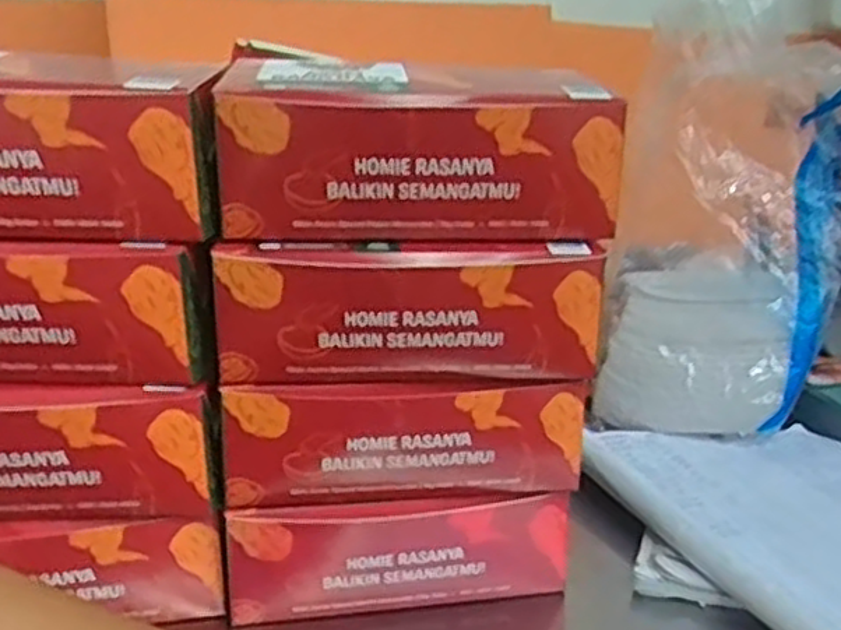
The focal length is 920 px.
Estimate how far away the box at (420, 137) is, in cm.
42.0
